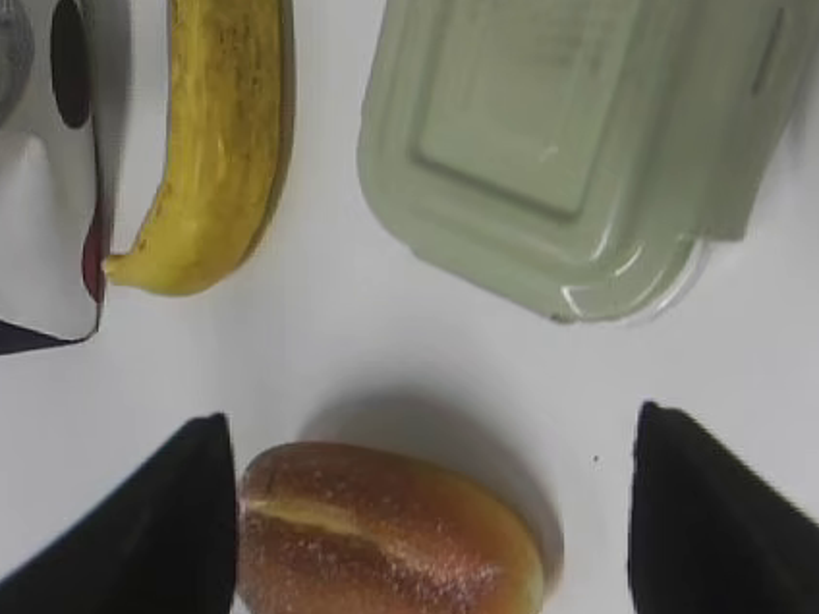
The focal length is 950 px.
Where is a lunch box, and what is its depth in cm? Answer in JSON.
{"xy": [590, 68], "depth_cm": 21.5}
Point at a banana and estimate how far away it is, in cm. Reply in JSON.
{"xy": [223, 68], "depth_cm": 33.3}
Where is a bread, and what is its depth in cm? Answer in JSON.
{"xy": [389, 557], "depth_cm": 27.7}
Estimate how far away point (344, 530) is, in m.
0.283
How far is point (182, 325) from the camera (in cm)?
41.1
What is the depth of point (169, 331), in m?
0.417
